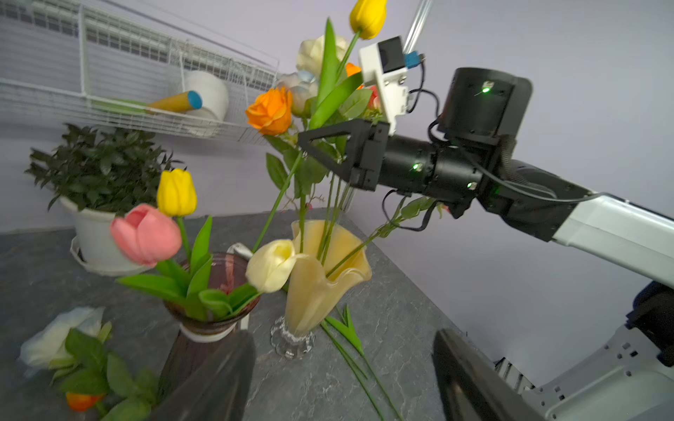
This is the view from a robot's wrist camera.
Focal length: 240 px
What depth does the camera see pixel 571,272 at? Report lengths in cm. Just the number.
55

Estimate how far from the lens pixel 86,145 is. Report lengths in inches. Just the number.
15

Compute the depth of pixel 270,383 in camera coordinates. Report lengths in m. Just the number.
0.40

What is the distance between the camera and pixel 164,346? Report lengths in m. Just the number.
0.38

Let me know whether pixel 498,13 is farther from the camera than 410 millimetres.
yes

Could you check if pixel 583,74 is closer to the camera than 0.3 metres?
no

